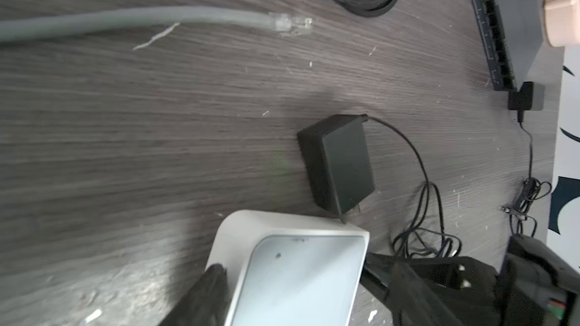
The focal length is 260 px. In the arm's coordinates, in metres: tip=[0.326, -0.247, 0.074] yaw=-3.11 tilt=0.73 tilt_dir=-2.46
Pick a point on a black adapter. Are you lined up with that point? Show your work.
Black adapter: pixel (333, 146)
Spot straight below the gripper: (241, 227)
Error right in the image: about 0.044 m
Error up in the image: about 0.042 m
Image right, in the arm's axes = (cos(yaw), sin(yaw)) = (cos(-3.11), sin(-3.11)) = (-1.000, -0.032)
Image up, in the arm's axes = (-sin(yaw), cos(yaw)) = (0.032, -1.000)
Move = error right * image right + error up * image up = 0.044 * (-1.000, -0.032) + 0.042 * (0.032, -1.000) = (-0.043, -0.043) m
Target = tip + move = (0.326, -0.247) + (-0.043, -0.043) = (0.283, -0.290) m
Distance to move = sqrt((-0.043)^2 + (-0.043)^2) = 0.061 m
Lined up (within 0.02 m)? 0.061 >= 0.02, so no
